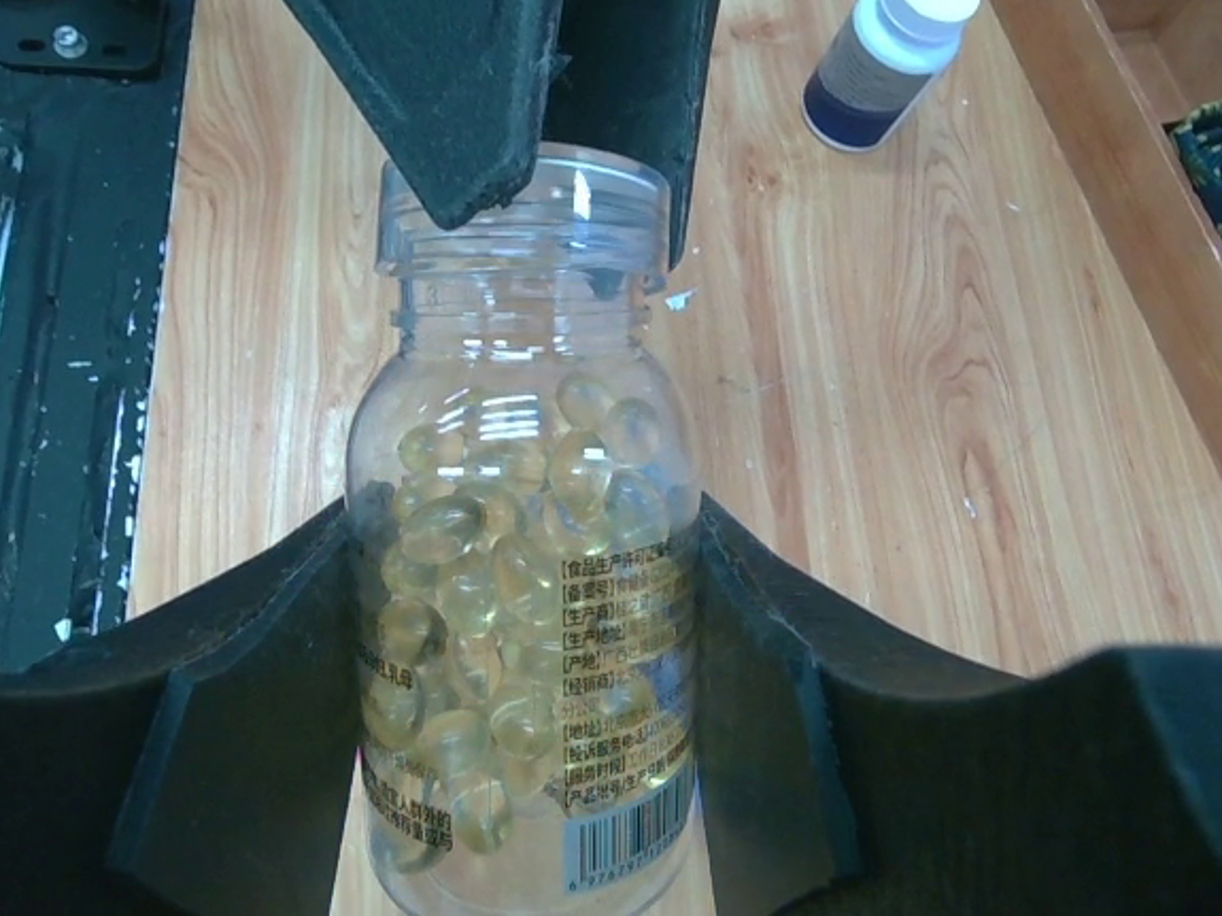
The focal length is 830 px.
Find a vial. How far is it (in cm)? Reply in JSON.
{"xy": [897, 43], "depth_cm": 35.6}
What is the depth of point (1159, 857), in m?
0.03
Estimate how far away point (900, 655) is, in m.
0.07
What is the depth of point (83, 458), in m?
0.32
